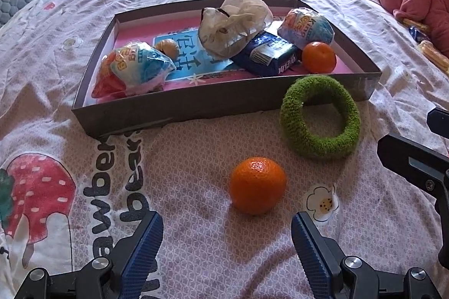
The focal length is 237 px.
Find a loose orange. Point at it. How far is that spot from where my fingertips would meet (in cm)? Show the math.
Where the fingertips would meet: at (229, 215), depth ≈ 13.1 cm
Loose orange: at (257, 185), depth ≈ 14.7 cm
Ahead = object depth − fingertip depth = 14.7 − 13.1 = 1.6 cm
Right of the fingertips ≈ 1.8 cm
Down from the fingertips ≈ -1.5 cm
Straight-line distance = √(ahead² + right² + down²) = √(1.6² + 1.8² + (-1.5)²) = 2.8 cm
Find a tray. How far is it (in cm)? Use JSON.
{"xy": [195, 109], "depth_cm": 19.3}
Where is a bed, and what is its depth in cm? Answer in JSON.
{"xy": [195, 274], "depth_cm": 13.4}
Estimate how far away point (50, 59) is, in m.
0.252
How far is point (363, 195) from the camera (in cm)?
16.7
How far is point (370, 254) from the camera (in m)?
0.137
